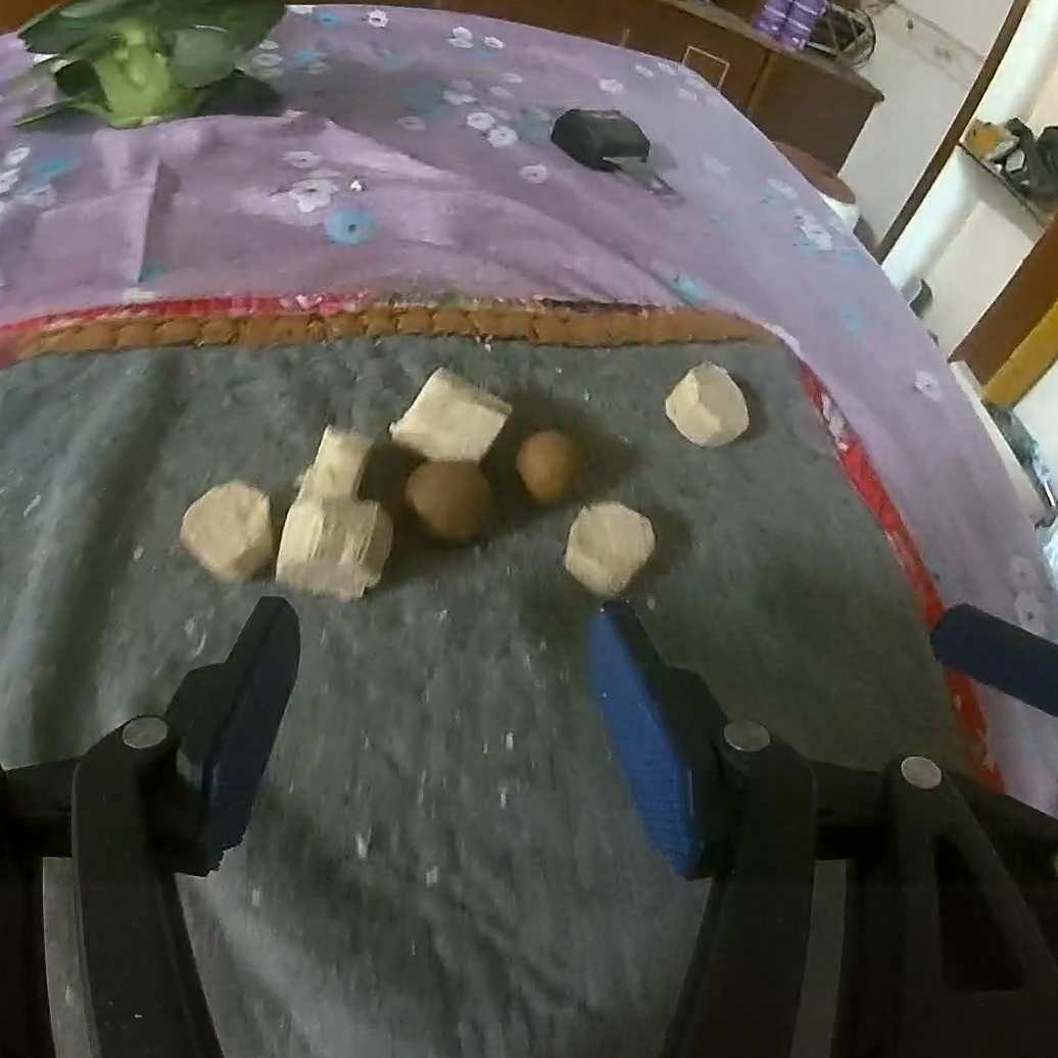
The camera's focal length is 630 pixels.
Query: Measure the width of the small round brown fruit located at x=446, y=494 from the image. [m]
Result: I'd say 0.023 meters.
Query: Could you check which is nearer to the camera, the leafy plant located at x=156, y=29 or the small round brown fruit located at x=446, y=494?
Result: Should be the small round brown fruit.
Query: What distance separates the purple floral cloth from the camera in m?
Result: Its depth is about 0.278 meters.
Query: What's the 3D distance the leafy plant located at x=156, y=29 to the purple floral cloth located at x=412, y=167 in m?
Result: Straight line: 0.168 meters.
